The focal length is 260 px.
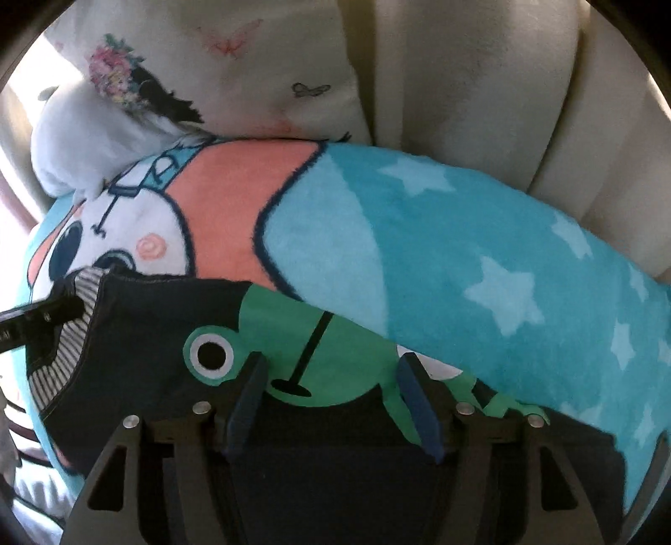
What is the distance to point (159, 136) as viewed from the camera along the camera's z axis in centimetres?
21.4

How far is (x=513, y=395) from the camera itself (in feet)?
0.339

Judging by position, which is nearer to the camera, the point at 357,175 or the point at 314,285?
the point at 314,285

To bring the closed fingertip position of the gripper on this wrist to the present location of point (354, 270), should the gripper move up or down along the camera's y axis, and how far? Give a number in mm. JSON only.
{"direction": "up", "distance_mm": 46}

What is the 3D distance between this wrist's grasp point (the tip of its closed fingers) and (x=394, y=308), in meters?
0.041

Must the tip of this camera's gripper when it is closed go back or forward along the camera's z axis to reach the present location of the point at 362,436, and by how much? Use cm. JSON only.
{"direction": "back", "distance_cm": 3.1}

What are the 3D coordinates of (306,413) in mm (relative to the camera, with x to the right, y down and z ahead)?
(-11, 56, 105)

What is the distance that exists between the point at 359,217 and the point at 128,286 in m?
0.150

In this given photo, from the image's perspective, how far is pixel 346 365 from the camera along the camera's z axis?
111mm

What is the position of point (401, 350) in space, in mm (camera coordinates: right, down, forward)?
(33, 30, 116)

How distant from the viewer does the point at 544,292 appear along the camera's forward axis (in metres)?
0.126

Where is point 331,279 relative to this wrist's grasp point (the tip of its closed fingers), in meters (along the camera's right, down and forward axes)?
(-0.001, -0.041, 0.013)

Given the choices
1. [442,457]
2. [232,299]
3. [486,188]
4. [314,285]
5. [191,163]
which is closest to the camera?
[442,457]

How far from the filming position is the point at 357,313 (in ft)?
0.436

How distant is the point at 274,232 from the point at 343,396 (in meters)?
0.107

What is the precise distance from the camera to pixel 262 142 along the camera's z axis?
20.8 cm

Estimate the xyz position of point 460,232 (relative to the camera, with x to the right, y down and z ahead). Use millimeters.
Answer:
(83, -36, 149)

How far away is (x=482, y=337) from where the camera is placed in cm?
12.0

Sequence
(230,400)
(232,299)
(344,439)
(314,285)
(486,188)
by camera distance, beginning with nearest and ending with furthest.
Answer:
(230,400) → (344,439) → (232,299) → (314,285) → (486,188)

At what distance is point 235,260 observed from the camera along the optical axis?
0.501ft

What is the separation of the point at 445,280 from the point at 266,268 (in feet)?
0.341

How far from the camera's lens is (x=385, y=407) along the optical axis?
10.4cm

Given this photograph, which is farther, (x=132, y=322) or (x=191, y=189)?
(x=191, y=189)

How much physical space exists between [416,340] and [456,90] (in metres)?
0.189

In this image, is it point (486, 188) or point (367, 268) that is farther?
point (486, 188)

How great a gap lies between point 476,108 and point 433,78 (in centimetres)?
4.2

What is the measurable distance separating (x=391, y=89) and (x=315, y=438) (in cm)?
24.0
